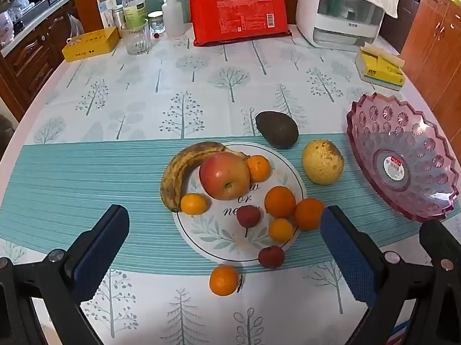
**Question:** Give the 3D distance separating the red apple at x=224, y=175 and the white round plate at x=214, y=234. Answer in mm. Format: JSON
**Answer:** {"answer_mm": 86}

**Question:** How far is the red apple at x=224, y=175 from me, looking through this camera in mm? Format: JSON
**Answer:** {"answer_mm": 300}

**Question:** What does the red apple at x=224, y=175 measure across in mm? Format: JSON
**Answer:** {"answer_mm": 66}

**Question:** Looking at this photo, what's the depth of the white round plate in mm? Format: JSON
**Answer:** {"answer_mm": 302}

